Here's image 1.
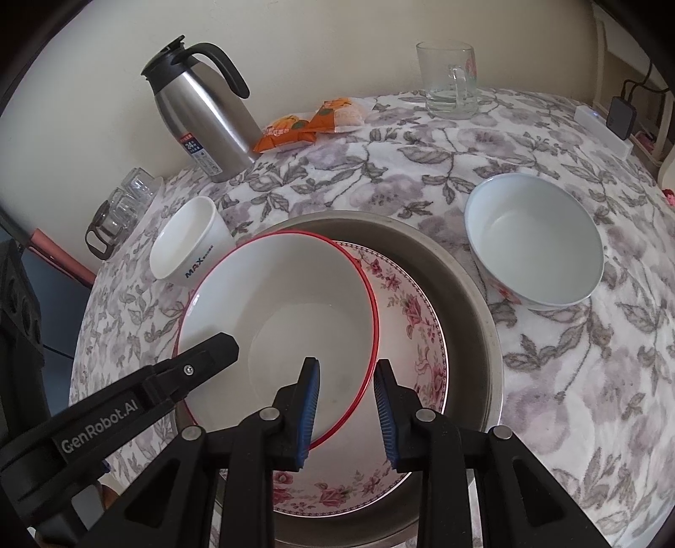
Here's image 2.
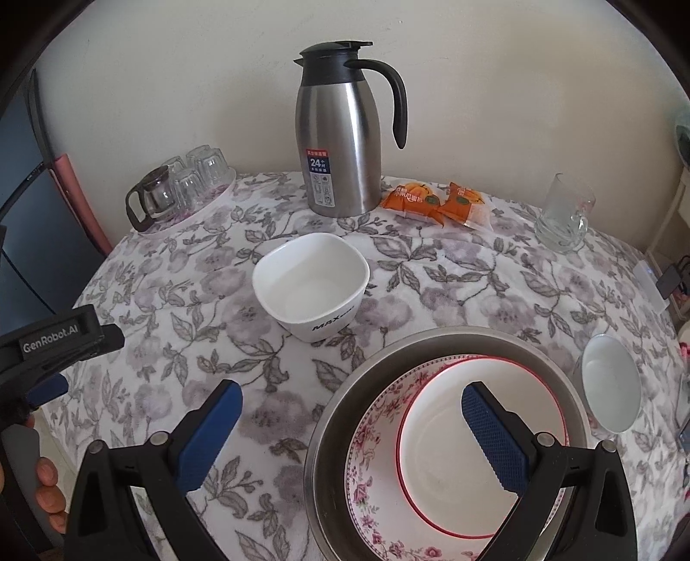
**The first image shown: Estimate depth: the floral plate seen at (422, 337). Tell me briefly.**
Maybe 5.6in.

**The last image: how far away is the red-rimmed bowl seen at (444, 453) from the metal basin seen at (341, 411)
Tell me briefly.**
~3.7in

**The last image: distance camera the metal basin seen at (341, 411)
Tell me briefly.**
Depth: 7.2in.

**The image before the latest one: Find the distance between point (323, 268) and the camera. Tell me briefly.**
I'd say 5.6in.

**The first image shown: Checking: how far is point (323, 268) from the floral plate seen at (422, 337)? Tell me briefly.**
Around 2.7in, point to point.

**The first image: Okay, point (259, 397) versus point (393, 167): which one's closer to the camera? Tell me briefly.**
Point (259, 397) is in front.

